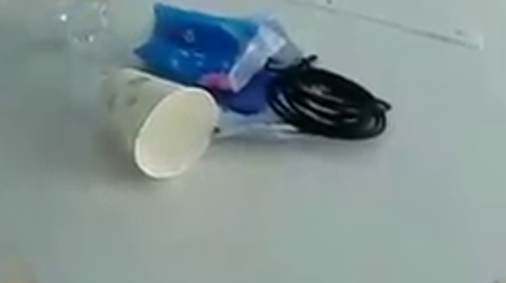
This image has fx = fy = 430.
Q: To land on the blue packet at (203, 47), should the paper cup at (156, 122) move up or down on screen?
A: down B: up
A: B
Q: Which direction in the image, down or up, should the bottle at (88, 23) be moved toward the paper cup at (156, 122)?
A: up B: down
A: B
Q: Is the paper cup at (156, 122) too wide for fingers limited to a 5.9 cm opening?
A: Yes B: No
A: A
